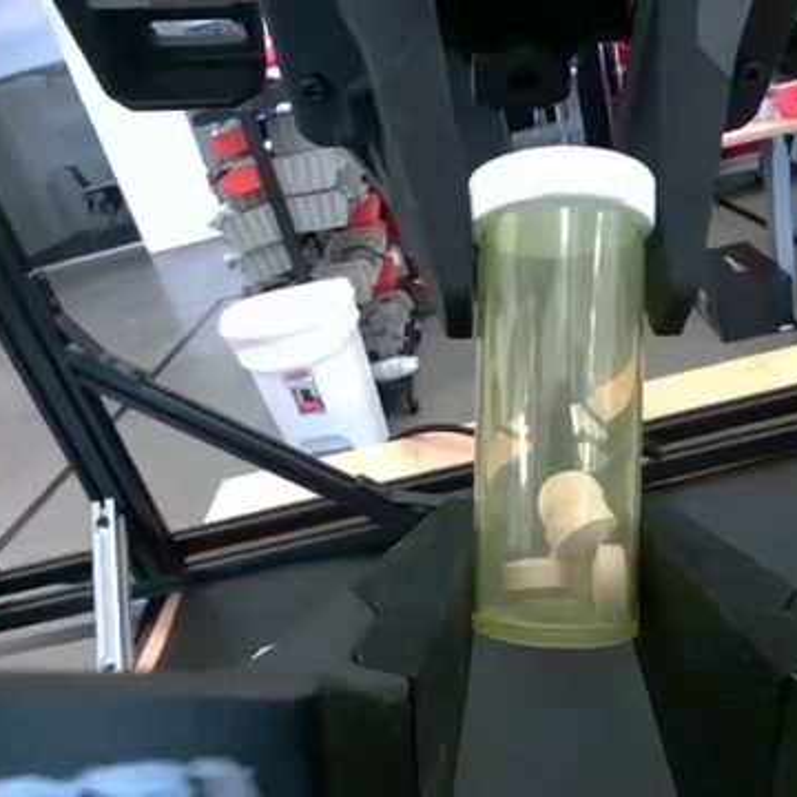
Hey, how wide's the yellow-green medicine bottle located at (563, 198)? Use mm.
My estimate is 23 mm.
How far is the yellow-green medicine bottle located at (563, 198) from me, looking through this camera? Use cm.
Approximately 10.1 cm.
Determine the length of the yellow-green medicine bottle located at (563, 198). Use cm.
6.9 cm.
